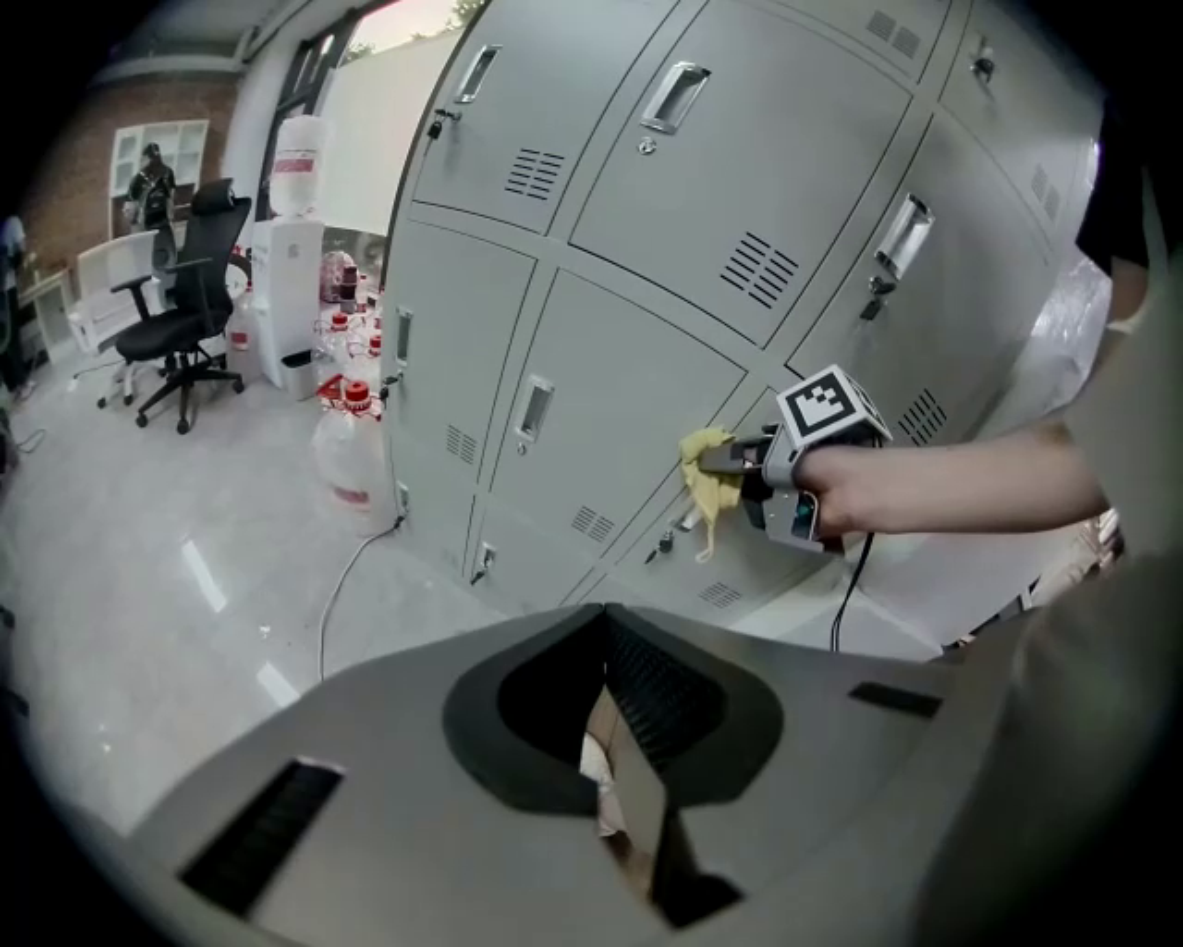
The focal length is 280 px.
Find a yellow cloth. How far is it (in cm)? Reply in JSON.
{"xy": [716, 491], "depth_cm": 31.4}
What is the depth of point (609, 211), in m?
0.251
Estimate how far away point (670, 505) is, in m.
0.428
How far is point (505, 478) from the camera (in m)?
0.509
